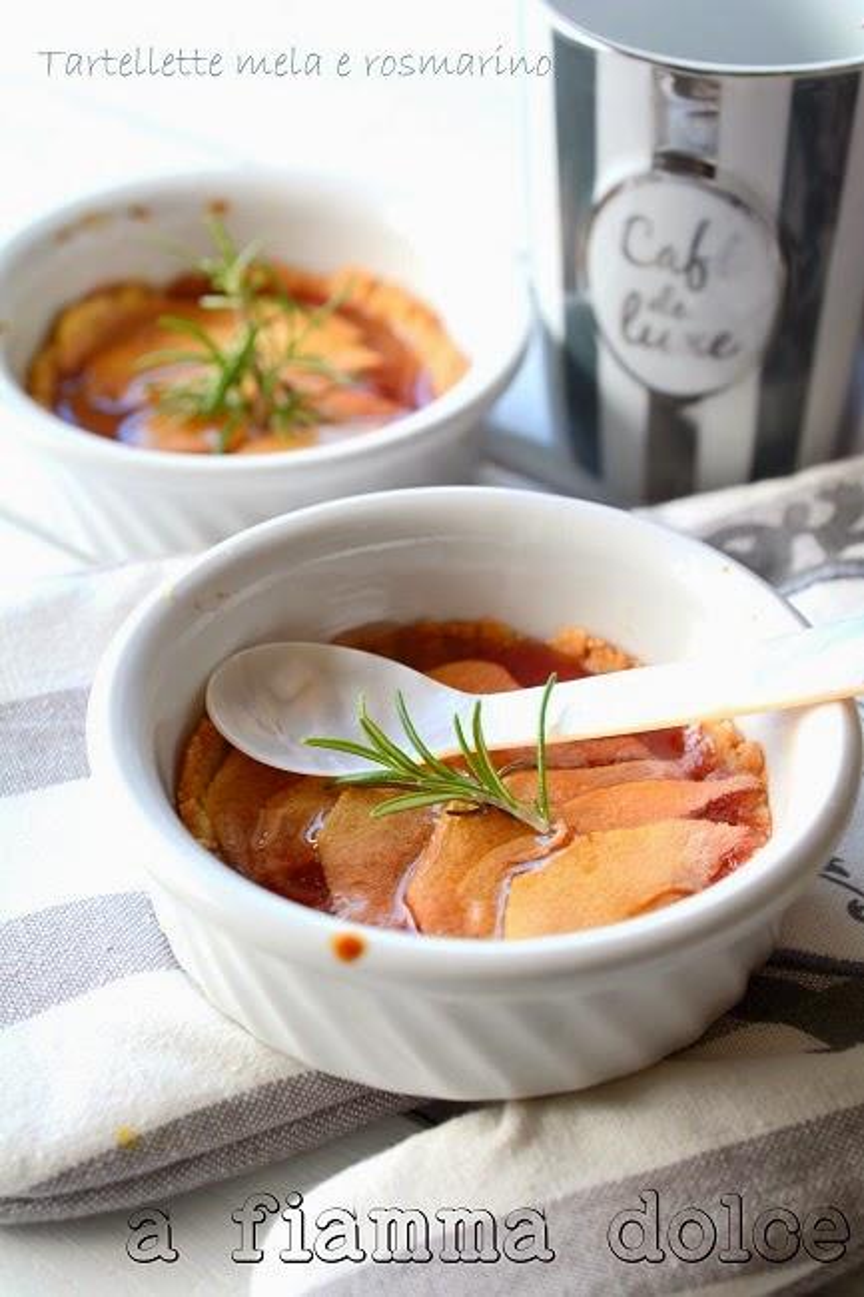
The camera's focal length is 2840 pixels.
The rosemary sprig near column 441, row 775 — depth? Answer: 395 millimetres.
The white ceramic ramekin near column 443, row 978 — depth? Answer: 358 millimetres.
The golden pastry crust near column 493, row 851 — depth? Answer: 393 millimetres.
